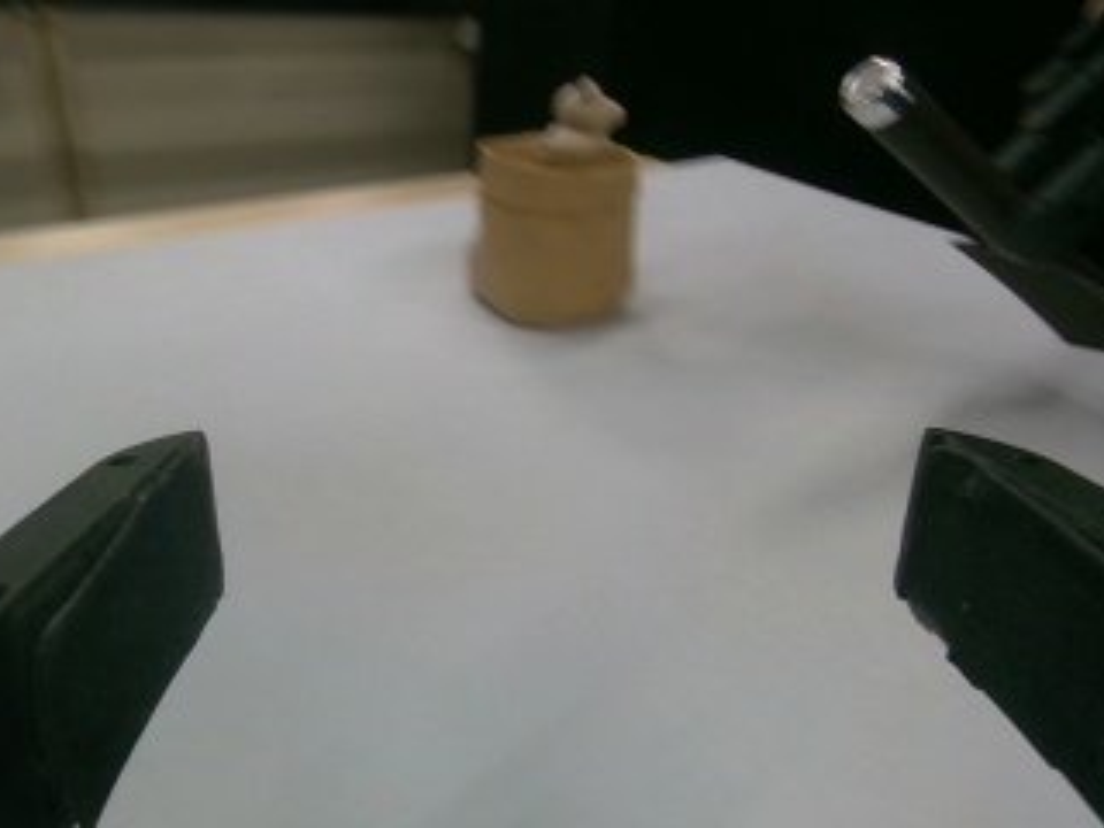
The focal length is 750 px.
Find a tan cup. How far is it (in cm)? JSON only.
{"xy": [553, 250], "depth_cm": 34.3}
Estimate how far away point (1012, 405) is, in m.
0.348
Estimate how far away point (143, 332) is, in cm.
32.8
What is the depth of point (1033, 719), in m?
0.074
